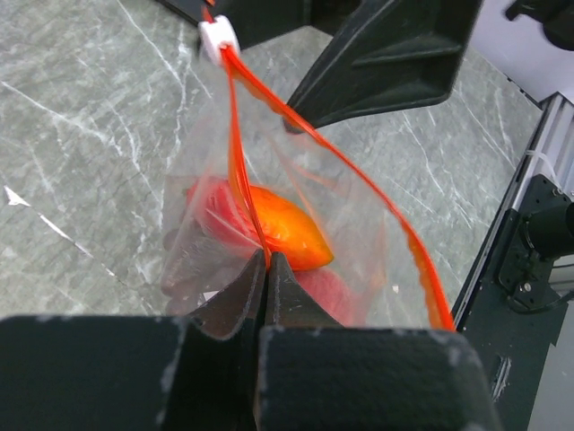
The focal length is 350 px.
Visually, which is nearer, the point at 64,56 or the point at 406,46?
the point at 406,46

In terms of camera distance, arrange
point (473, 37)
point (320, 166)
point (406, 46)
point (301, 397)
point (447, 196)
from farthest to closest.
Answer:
point (473, 37) > point (447, 196) > point (320, 166) > point (406, 46) > point (301, 397)

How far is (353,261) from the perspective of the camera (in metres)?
0.385

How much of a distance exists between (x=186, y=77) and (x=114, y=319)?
40.5cm

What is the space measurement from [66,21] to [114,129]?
135 millimetres

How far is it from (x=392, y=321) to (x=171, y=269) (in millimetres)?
237

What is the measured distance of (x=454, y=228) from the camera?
44.2 cm

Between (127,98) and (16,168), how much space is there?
0.122 meters

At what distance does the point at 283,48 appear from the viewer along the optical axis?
1.457ft

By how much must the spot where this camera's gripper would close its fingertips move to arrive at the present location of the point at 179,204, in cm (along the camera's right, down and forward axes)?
(-9.9, -3.1, 19.8)

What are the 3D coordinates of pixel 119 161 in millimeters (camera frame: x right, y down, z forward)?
(-163, -55, 342)

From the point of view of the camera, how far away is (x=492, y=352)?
403mm

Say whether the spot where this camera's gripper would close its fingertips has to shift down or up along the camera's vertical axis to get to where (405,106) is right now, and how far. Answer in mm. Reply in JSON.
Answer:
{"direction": "up", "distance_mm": 68}

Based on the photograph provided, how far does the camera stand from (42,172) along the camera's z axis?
31.8 centimetres

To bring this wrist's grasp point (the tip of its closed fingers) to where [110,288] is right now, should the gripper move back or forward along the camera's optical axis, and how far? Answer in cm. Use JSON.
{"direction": "forward", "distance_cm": 15.8}

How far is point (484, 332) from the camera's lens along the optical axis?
0.408 m

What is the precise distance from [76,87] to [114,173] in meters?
0.100

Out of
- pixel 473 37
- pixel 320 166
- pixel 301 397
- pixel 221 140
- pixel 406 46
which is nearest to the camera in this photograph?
pixel 301 397

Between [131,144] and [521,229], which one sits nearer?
[131,144]

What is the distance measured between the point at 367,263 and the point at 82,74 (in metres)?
0.360

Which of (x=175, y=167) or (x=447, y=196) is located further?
(x=447, y=196)

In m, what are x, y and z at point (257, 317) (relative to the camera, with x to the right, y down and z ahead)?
(-0.007, 0.023, 0.083)

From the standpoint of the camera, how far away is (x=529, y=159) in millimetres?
521

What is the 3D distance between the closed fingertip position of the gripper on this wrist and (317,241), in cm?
11.2

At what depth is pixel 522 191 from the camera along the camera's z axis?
49.2 cm

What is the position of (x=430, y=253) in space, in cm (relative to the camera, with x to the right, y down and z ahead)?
(17.4, 4.3, 42.0)

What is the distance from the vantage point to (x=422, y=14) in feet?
0.461
